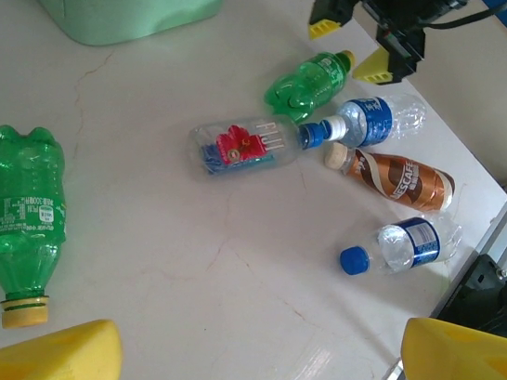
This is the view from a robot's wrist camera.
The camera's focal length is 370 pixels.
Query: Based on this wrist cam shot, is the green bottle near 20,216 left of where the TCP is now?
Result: yes
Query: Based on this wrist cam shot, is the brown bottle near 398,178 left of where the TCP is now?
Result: no
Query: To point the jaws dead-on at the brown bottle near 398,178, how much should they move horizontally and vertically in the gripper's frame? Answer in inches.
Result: 6.8 in to the right and 3.8 in down
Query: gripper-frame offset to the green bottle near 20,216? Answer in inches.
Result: 7.1 in to the left, 2.2 in down and 6.7 in forward
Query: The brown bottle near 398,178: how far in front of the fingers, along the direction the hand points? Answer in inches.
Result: about 13.8 in
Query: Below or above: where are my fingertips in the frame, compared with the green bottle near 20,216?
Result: below
